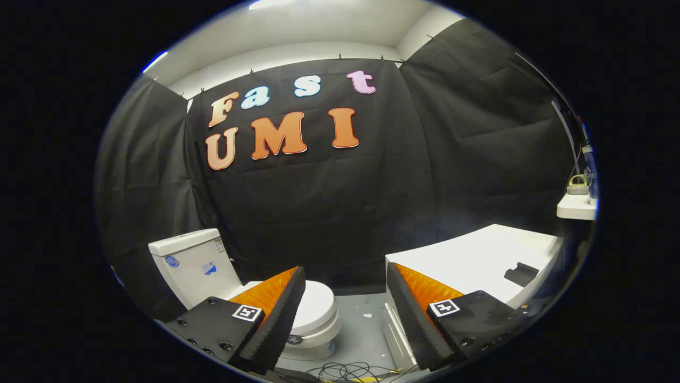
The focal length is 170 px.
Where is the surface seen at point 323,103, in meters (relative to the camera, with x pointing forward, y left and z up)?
(1.087, 0.159, 0.766)

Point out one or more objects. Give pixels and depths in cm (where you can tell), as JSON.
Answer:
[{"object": "toilet", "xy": [297, 318]}, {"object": "white tank", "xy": [194, 263]}, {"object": "white counter", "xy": [478, 260]}, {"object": "small white shelf", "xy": [575, 207]}, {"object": "bowl", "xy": [313, 340]}, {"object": "grey floor", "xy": [361, 318], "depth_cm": 92.9}]

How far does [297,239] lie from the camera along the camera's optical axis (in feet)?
4.04

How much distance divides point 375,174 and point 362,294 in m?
1.23

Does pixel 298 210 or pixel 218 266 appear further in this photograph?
pixel 298 210

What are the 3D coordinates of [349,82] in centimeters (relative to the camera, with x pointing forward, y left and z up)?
(106.7, -3.9, 101.2)

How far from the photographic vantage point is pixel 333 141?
1131mm

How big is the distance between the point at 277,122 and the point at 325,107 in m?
0.38

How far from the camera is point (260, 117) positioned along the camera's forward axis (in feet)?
3.52

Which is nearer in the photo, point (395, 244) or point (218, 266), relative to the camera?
point (218, 266)

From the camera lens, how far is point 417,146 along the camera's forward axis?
3.724 feet

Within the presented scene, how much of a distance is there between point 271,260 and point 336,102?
5.076ft

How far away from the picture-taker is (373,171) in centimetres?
116.5

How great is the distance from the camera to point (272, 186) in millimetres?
1164

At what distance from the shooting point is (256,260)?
1.27 meters

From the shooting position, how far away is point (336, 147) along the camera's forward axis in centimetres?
113.8

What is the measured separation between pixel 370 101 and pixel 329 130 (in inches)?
16.33
